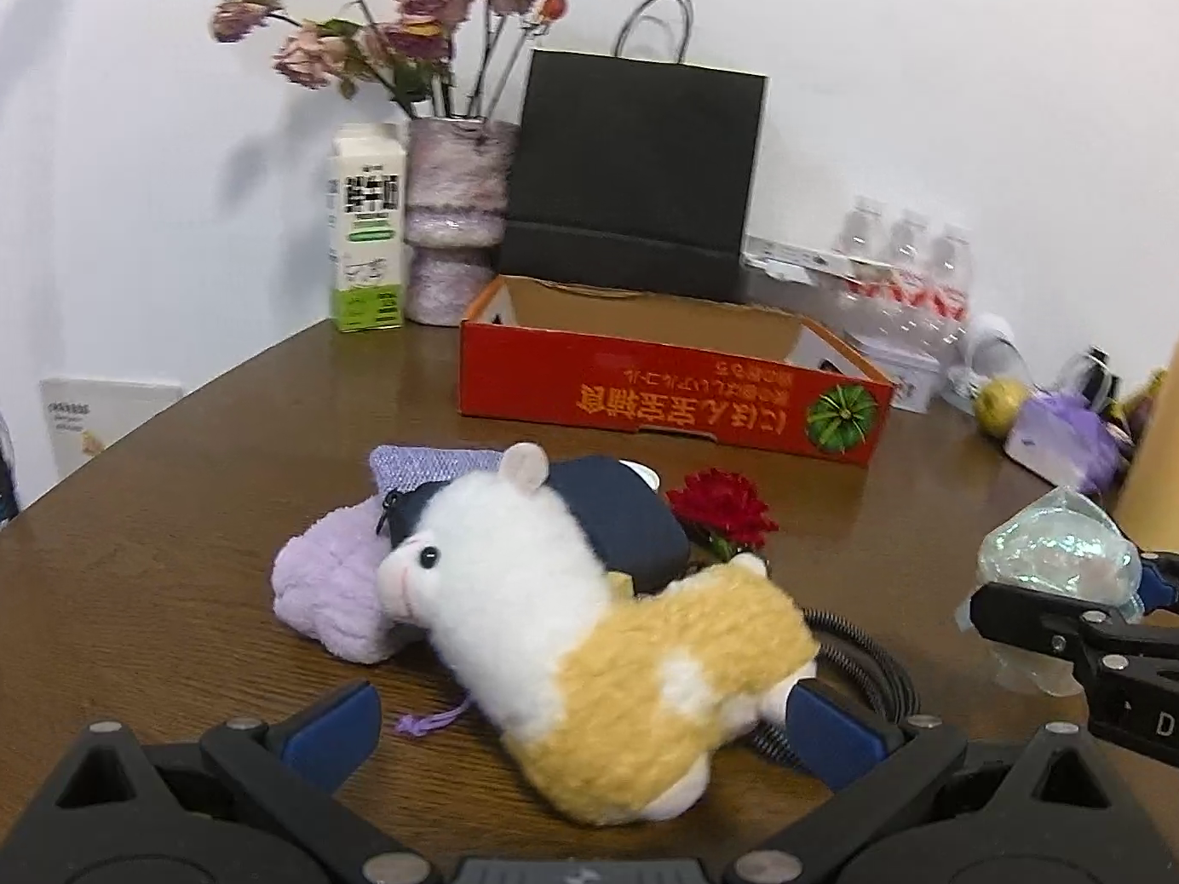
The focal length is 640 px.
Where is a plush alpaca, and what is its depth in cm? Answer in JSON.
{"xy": [588, 634], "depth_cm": 16.8}
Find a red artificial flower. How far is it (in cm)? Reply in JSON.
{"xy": [725, 505], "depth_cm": 32.1}
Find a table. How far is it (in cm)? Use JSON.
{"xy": [161, 574], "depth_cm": 25.8}
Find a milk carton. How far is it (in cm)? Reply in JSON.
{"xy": [365, 232], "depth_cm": 58.5}
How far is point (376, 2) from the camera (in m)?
0.565
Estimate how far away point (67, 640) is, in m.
0.209
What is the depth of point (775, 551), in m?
0.339
